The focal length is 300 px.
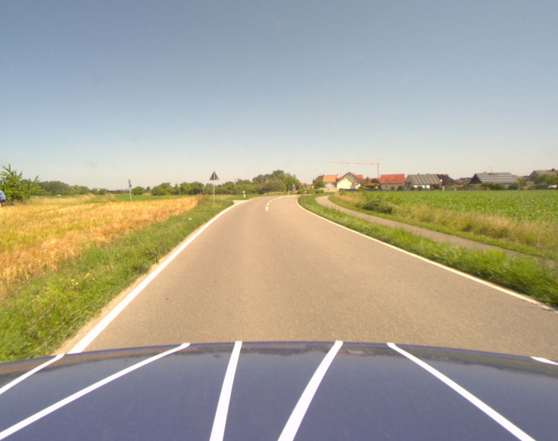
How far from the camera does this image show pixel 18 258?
5738 millimetres

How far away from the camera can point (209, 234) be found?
34.7 feet

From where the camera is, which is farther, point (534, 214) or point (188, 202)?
point (534, 214)

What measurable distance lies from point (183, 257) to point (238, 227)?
5469mm

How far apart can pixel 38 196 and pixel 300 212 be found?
32140 mm

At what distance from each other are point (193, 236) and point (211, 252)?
263 cm

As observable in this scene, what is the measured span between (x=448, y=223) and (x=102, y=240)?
14000mm

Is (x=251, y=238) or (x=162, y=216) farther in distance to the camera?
(x=162, y=216)

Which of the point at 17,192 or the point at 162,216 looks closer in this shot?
the point at 162,216

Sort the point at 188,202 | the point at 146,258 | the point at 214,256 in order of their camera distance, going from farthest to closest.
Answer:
the point at 188,202 > the point at 214,256 > the point at 146,258

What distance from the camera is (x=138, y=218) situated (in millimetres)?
12551

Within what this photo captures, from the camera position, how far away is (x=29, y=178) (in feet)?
95.6

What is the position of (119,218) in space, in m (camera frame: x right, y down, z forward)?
(-7.34, -0.06, 12.75)

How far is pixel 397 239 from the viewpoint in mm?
9246

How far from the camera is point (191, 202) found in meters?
21.0

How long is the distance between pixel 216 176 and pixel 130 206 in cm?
745

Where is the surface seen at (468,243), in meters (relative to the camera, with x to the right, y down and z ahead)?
(6.46, 0.72, 11.53)

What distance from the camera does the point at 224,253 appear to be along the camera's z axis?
7632mm

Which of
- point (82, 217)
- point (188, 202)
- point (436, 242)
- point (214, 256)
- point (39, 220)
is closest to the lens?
point (214, 256)

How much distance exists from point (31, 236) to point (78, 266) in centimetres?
574

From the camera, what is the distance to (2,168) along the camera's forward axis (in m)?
26.2

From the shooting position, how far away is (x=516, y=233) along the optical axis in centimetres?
1131

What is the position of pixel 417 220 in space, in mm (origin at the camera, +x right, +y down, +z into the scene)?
(7144, -46, 16942)
